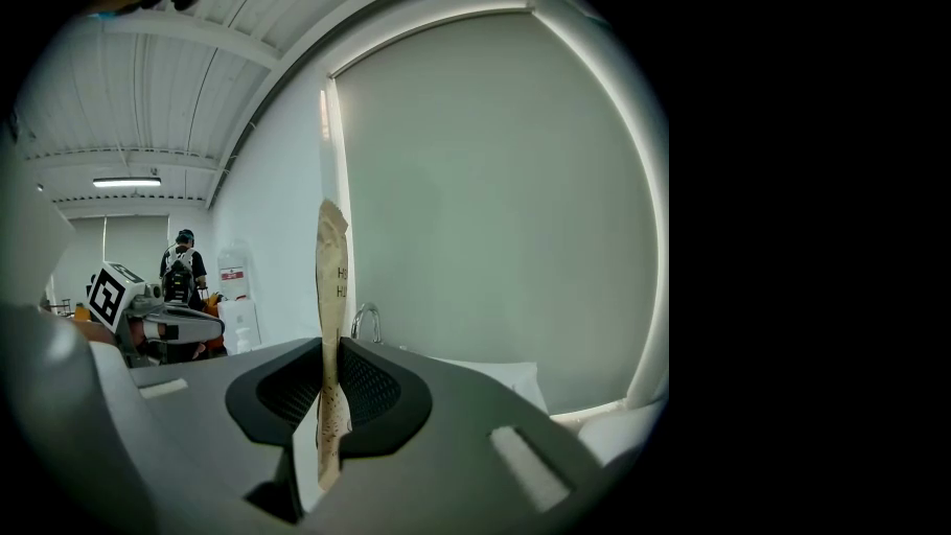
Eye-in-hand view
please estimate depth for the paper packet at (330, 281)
10.9 centimetres
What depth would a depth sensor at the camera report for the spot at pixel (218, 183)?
225.8 centimetres
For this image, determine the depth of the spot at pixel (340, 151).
76.9 centimetres
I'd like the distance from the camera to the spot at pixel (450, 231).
49.4 centimetres
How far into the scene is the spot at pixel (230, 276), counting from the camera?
120.8 centimetres
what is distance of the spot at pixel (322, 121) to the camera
67.6 centimetres
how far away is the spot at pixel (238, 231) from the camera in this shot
148.9 centimetres
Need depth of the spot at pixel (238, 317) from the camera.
119.1 centimetres
